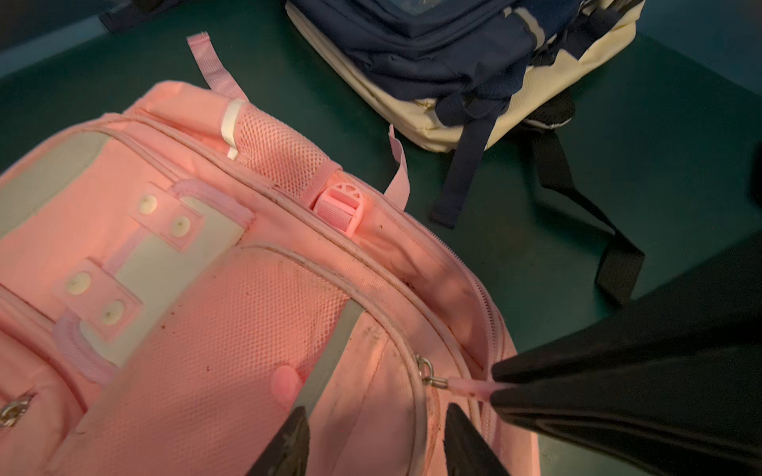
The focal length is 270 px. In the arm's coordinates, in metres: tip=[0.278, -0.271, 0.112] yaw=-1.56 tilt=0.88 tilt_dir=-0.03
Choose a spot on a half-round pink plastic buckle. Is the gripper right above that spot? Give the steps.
Half-round pink plastic buckle: at (339, 205)
Going straight down, the gripper lands at: (375, 390)
Offset right in the picture ≈ -0.023 m
Offset up in the picture ≈ 0.101 m
Picture right, in the arm's axes = (cos(yaw), sin(yaw)) = (cos(-1.56), sin(-1.56)) = (0.011, -1.000)
Picture up, in the arm's axes = (-sin(yaw), cos(yaw)) = (1.000, 0.011)
Move = offset right × picture right + offset up × picture up = -0.023 × (0.011, -1.000) + 0.101 × (1.000, 0.011) = (0.101, 0.024) m
Goal = tip + move = (0.278, -0.271) + (0.101, 0.024) = (0.379, -0.247) m
Length of the move = √(0.101² + 0.024²) = 0.104 m
Lined up (within 0.02 m)? 0.104 ≥ 0.02, so no
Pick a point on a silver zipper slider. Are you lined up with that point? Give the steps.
Silver zipper slider: at (432, 380)
Going straight down, the gripper lands at: (375, 390)
Offset right in the picture ≈ 0.027 m
Offset up in the picture ≈ 0.003 m
Picture right, in the arm's axes = (cos(yaw), sin(yaw)) = (cos(-1.56), sin(-1.56)) = (0.011, -1.000)
Picture up, in the arm's axes = (-sin(yaw), cos(yaw)) = (1.000, 0.011)
Move = offset right × picture right + offset up × picture up = 0.027 × (0.011, -1.000) + 0.003 × (1.000, 0.011) = (0.003, -0.027) m
Goal = tip + move = (0.278, -0.271) + (0.003, -0.027) = (0.281, -0.298) m
Length of the move = √(0.003² + (-0.027)²) = 0.027 m
Lined up (within 0.02 m)? 0.027 ≥ 0.02, so no
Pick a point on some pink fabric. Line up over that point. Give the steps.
Pink fabric: at (220, 81)
Going straight down, the gripper lands at: (375, 390)
Offset right in the picture ≈ -0.158 m
Offset up in the picture ≈ 0.265 m
Picture right, in the arm's axes = (cos(yaw), sin(yaw)) = (cos(-1.56), sin(-1.56)) = (0.011, -1.000)
Picture up, in the arm's axes = (-sin(yaw), cos(yaw)) = (1.000, 0.011)
Move = offset right × picture right + offset up × picture up = -0.158 × (0.011, -1.000) + 0.265 × (1.000, 0.011) = (0.263, 0.161) m
Goal = tip + move = (0.278, -0.271) + (0.263, 0.161) = (0.541, -0.110) m
Length of the move = √(0.263² + 0.161²) = 0.308 m
Already lined up (within 0.02 m)? 0.308 ≥ 0.02, so no
